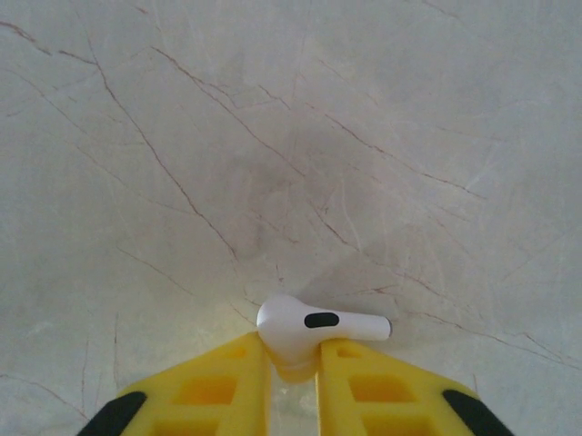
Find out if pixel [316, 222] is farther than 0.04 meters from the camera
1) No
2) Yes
2) Yes
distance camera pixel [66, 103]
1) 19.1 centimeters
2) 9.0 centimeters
2) 9.0 centimeters
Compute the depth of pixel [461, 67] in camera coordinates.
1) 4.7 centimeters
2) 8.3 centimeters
2) 8.3 centimeters
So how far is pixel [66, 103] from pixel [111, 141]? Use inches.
0.6 inches
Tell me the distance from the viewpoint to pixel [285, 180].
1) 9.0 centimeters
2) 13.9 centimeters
1) 9.0 centimeters
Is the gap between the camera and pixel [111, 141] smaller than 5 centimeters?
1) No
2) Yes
1) No
